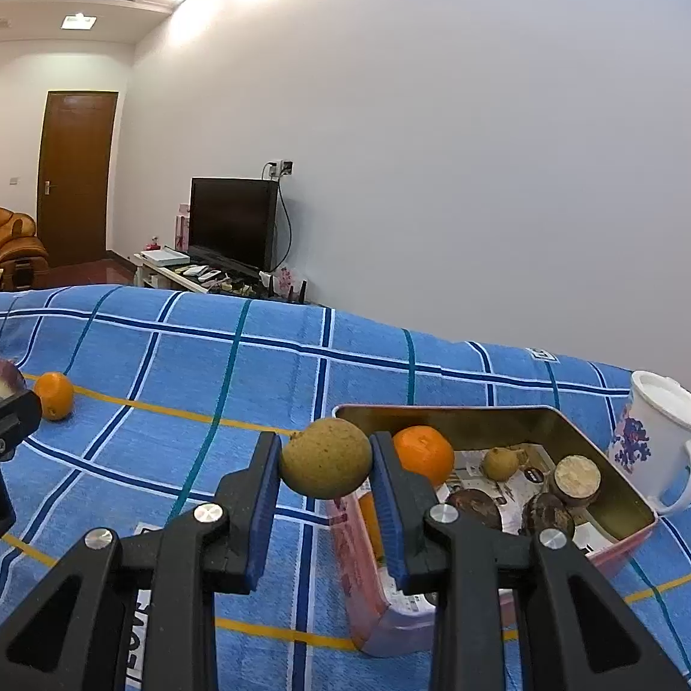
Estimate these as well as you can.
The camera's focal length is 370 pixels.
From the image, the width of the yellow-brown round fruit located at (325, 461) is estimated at 2.7 cm.
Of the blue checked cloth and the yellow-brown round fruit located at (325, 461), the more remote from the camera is the blue checked cloth.
